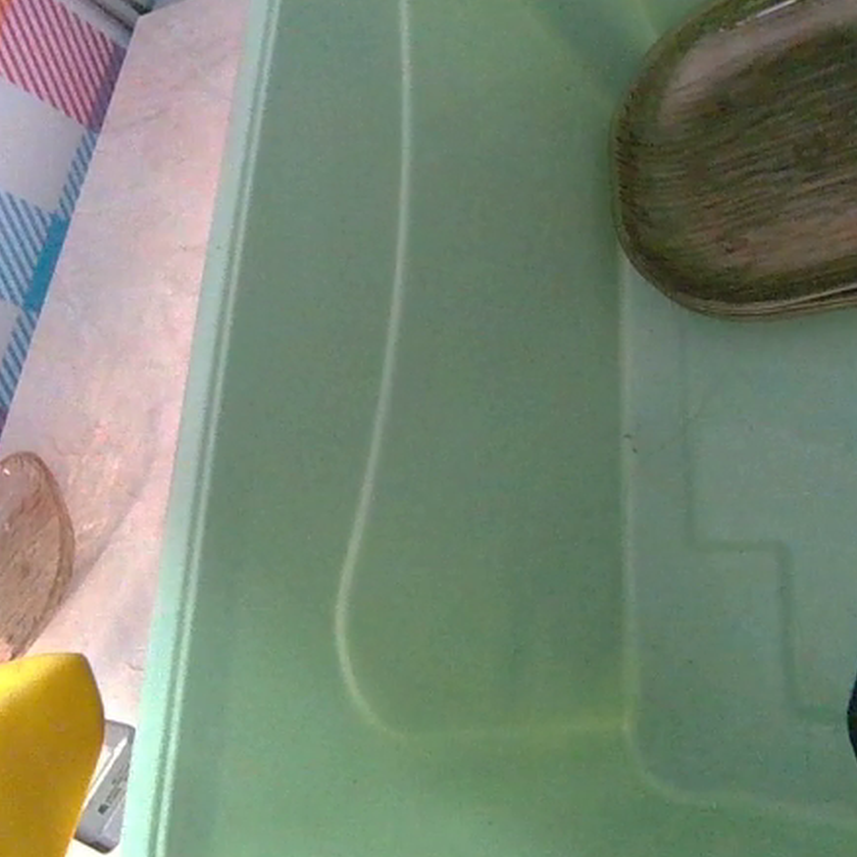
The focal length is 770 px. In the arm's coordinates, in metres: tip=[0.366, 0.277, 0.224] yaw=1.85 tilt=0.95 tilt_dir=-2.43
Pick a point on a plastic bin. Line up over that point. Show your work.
Plastic bin: pixel (544, 550)
Going straight down, the gripper lands at: (789, 696)
Gap right in the image ≈ -0.060 m
Gap up in the image ≈ 0.046 m
Image right, in the arm's axes = (cos(yaw), sin(yaw)) = (cos(1.85), sin(1.85)) = (-0.276, 0.961)
Image up, in the arm's axes = (-sin(yaw), cos(yaw)) = (-0.961, -0.276)
Move = gap right * image right + gap up * image up = -0.060 * (-0.276, 0.961) + 0.046 * (-0.961, -0.276) = (-0.028, -0.070) m
Target = tip + move = (0.366, 0.277) + (-0.028, -0.070) = (0.338, 0.207) m
Distance to move = sqrt((-0.028)^2 + (-0.070)^2) = 0.075 m
Lined up before the move (within 0.02 m)? 0.075 >= 0.02, so no
